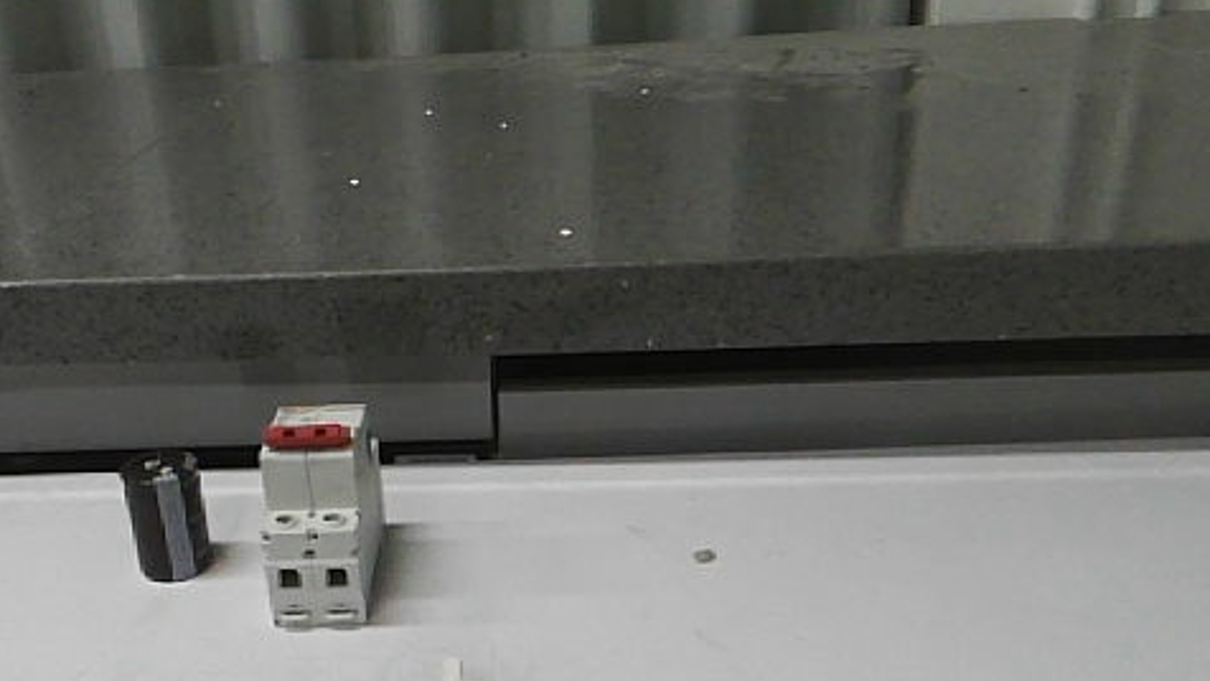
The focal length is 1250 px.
How wide is the black cylinder from the gripper's point of view (millimetres)? Roughly is fine. Answer in JSON.
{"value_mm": 29}
What is the maximum extent of the black cylinder (millimetres)? Roughly is fine. Answer in JSON.
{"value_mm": 52}
How much distance separates the camera from the black cylinder (millimetres)? Roughly is fine. Answer in JSON.
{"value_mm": 486}
